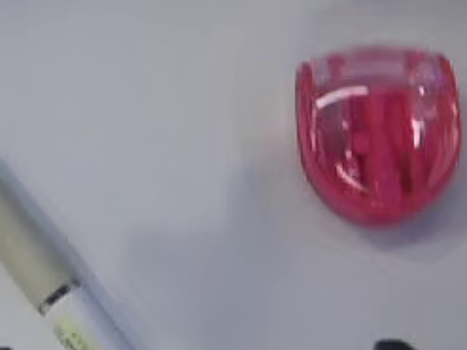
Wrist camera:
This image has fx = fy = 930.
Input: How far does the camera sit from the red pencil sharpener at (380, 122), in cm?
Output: Somewhere near 21.6 centimetres.
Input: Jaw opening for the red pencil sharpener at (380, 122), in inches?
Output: Approximately 1.4 inches.
